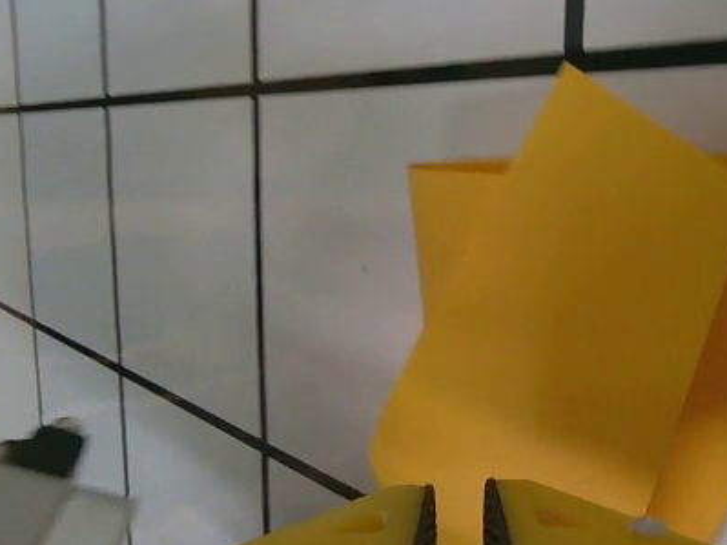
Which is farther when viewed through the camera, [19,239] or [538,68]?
[19,239]

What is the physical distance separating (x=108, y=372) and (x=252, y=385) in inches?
4.26

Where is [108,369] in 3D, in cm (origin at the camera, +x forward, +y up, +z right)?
(29.6, -3.8, -9.9)

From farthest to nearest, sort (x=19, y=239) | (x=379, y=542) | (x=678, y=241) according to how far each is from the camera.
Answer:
(x=19, y=239) → (x=678, y=241) → (x=379, y=542)

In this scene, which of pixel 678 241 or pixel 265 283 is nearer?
pixel 678 241

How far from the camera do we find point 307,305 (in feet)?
0.612

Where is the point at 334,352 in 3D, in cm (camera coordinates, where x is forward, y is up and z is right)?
(18.0, -2.0, -0.7)

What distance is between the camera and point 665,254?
106mm

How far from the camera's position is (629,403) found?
0.113 m

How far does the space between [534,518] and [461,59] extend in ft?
0.301

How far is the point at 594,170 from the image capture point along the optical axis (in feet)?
0.372

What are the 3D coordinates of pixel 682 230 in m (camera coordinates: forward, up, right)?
(0.104, 0.006, 0.048)

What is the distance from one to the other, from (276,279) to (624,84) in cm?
11.1

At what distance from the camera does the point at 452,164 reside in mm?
143

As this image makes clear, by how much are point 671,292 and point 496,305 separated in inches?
1.23

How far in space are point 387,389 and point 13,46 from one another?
272 mm

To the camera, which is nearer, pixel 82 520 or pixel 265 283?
pixel 82 520

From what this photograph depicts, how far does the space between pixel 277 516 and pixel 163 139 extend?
0.400ft

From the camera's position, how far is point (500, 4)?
12.9 centimetres

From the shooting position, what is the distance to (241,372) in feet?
0.710

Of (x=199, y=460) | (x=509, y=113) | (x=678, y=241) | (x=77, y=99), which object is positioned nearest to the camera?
(x=678, y=241)

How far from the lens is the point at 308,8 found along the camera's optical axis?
0.173 metres

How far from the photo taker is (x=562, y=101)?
0.377ft
